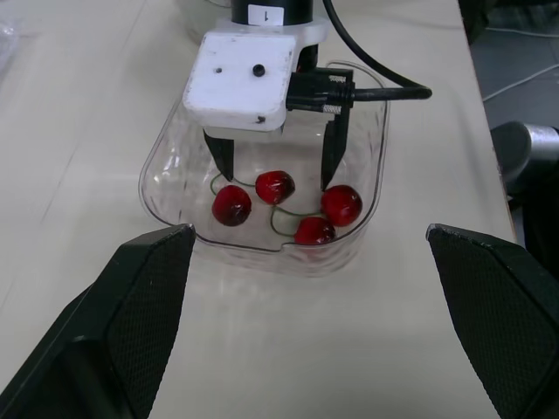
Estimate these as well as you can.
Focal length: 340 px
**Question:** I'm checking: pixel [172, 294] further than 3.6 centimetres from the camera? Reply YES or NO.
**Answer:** YES.

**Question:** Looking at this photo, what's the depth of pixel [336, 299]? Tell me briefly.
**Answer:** Approximately 24.6 centimetres.

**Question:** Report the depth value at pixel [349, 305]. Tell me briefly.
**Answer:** Roughly 24.3 centimetres from the viewpoint.

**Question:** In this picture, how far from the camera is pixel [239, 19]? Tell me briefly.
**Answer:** Around 19.2 centimetres.

